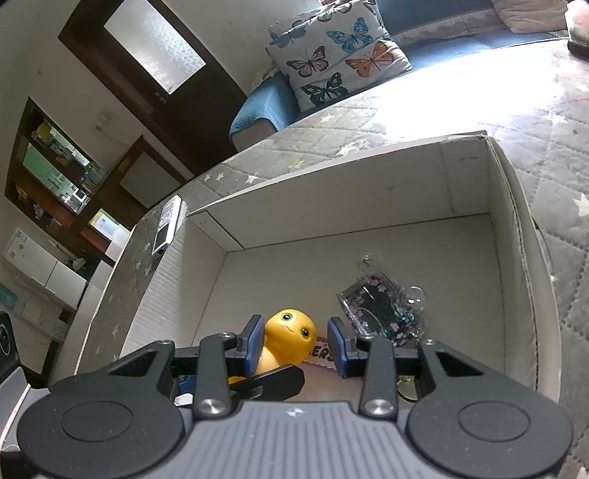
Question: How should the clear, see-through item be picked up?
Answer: Gently, with a light grip.

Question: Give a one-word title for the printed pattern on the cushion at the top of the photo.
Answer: Butterflies

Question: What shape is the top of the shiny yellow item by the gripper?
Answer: It is rounded, like a ball.

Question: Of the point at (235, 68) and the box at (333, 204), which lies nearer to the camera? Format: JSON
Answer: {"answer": "box at (333, 204)"}

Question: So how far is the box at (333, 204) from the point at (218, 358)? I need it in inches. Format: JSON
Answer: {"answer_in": 6.4}

